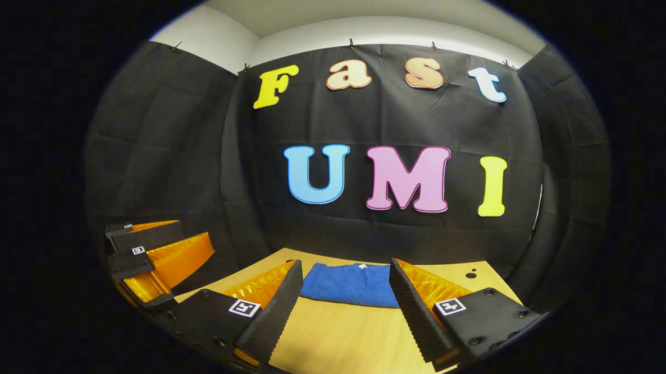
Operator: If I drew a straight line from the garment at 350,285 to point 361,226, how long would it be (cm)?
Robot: About 31.1 centimeters.
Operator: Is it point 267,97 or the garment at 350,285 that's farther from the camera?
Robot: Looks like point 267,97.
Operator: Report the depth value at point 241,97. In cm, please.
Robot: Close to 86.2 centimeters.
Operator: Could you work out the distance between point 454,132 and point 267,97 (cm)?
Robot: Straight line: 100.0 centimeters.
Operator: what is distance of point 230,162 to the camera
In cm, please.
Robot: Approximately 86.4 centimeters.
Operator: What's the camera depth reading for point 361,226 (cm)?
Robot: Around 78.5 centimeters.
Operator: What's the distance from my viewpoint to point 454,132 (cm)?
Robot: I'd say 63.0 centimeters.
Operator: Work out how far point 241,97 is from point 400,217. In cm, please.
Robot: It comes to 116.1 centimeters.
